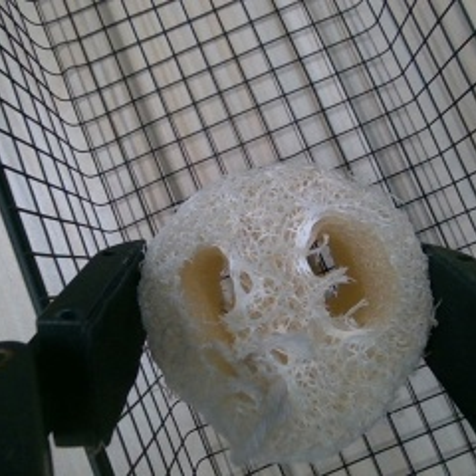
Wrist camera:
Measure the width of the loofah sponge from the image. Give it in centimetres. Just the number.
5.6
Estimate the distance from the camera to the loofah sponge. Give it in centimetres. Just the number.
7.9
